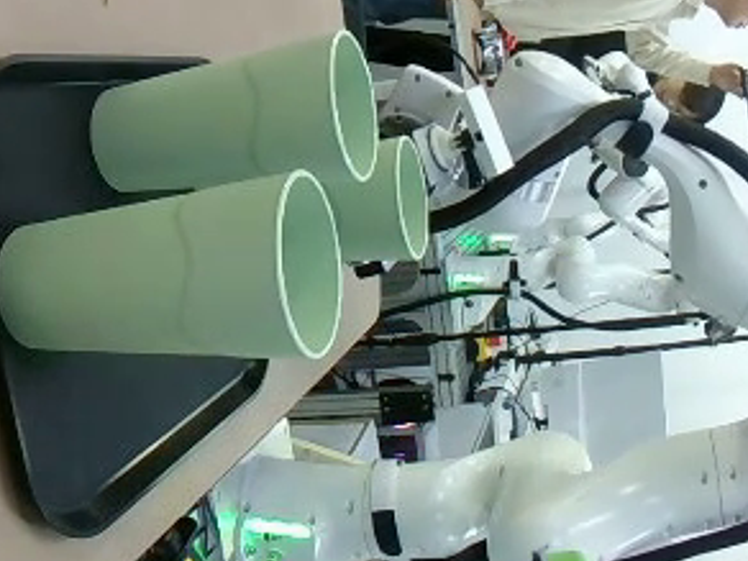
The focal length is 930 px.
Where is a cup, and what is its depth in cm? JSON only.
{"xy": [283, 108], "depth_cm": 47.9}
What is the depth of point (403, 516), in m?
0.927
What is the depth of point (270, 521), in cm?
93.0
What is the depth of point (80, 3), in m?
0.567
